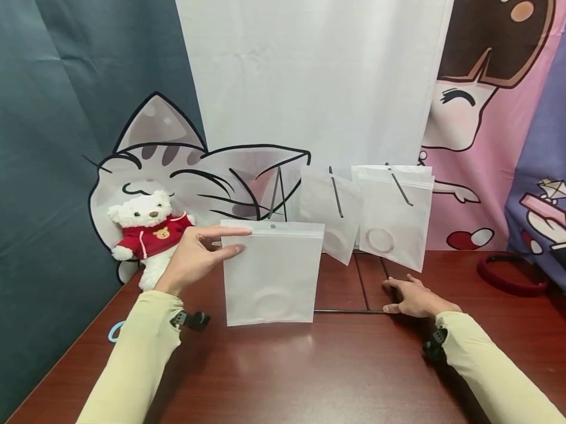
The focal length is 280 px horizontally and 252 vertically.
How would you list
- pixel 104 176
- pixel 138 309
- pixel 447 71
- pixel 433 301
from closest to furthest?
pixel 138 309 → pixel 433 301 → pixel 447 71 → pixel 104 176

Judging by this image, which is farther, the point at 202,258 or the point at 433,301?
the point at 433,301

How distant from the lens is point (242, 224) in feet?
1.405

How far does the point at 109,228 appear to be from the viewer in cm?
67.8

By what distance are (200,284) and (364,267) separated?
0.395 metres

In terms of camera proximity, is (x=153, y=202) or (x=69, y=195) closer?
(x=69, y=195)

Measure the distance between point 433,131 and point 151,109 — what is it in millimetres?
627

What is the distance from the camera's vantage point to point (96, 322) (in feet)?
1.948

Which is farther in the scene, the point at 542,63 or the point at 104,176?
the point at 104,176

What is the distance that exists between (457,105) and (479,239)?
0.391 metres

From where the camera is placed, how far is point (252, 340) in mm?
532

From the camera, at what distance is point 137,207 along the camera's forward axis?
0.687m

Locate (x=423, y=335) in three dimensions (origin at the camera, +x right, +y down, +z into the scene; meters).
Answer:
(0.269, 0.263, 0.518)

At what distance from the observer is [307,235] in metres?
0.433

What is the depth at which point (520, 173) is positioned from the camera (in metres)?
0.584

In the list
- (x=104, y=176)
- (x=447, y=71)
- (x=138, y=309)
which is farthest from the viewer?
(x=104, y=176)

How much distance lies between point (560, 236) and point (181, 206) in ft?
2.893

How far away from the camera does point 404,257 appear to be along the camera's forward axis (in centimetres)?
60.2

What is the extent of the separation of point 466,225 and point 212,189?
0.666m

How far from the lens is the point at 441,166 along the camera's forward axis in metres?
0.636

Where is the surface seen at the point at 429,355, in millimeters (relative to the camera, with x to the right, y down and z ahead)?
(249, 272, 460)

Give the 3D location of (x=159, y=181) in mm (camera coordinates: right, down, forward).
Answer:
(-320, -87, 746)

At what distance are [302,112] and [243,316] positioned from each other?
47.1 cm
